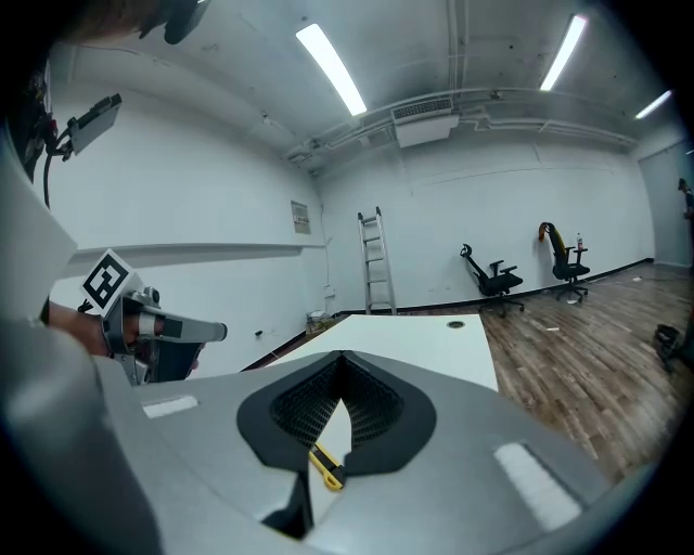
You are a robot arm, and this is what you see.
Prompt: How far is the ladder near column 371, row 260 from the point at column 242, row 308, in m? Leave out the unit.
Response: 2.046

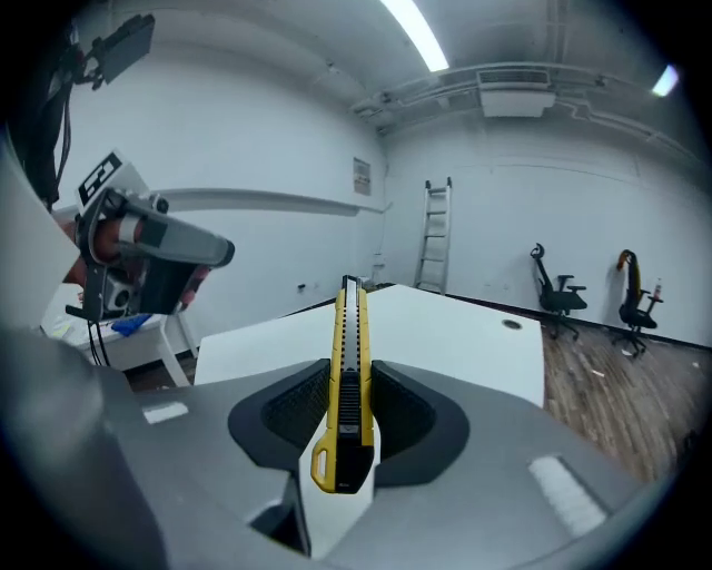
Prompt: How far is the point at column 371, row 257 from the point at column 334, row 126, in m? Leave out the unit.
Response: 2.106

